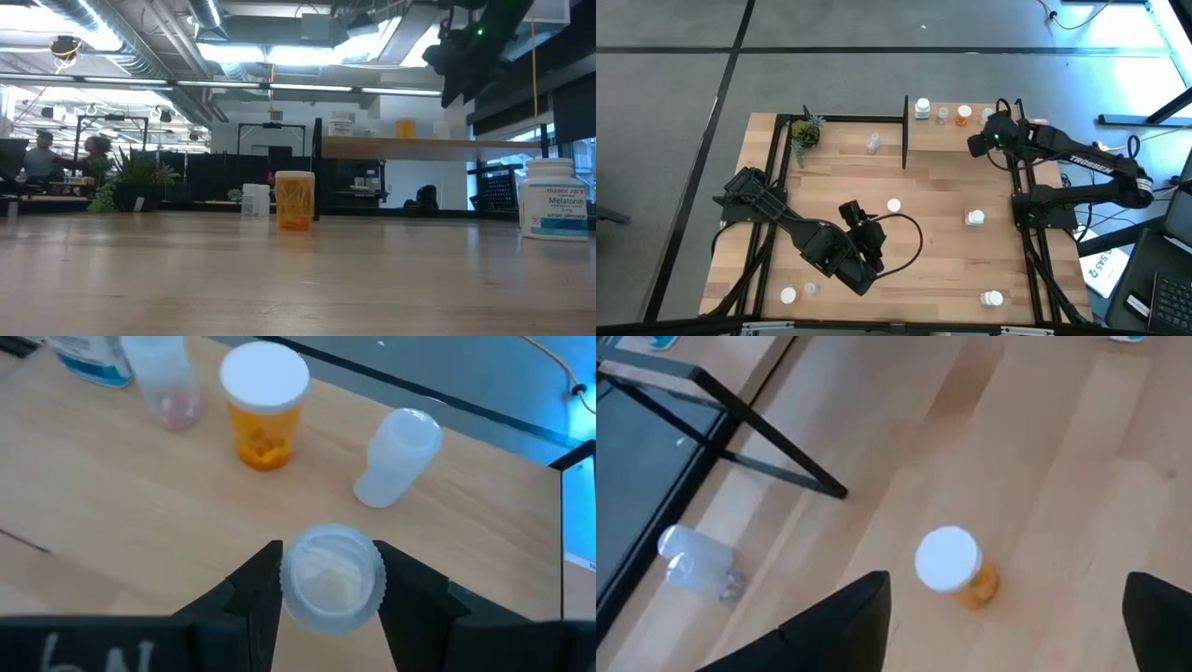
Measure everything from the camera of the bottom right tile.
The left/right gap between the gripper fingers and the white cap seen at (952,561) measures 1.8 centimetres to the left.
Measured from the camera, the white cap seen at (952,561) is 31.6 centimetres away.
